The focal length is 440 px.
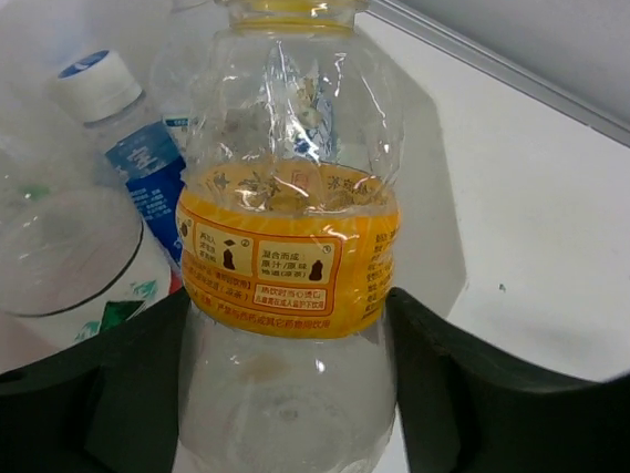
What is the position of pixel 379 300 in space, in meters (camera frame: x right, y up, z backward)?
(0.018, -0.018, -0.125)

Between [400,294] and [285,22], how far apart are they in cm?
8.5

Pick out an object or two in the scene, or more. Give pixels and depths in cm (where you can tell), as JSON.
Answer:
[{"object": "green-labelled bottle", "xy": [61, 263]}, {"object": "yellow-capped bottle", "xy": [289, 252], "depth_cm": 10.6}, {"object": "blue-labelled bottle", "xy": [134, 163], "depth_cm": 19.8}]

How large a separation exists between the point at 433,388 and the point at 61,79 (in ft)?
0.622

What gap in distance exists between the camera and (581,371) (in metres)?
0.599

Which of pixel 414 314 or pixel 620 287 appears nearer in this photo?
pixel 414 314

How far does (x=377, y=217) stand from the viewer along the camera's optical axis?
0.382ft

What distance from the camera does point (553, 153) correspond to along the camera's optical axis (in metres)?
0.647

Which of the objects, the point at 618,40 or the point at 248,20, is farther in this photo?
the point at 618,40

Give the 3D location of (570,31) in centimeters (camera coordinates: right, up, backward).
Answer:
(36.1, 28.9, -61.3)

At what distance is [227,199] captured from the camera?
11.1 centimetres

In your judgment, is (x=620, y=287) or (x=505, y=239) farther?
(x=620, y=287)

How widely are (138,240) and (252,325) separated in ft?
0.264

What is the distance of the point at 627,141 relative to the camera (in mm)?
727

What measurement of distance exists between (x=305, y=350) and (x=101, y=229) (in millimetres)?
97

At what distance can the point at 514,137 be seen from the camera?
623 millimetres

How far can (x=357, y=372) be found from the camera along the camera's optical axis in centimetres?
12.9

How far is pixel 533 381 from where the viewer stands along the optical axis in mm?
68
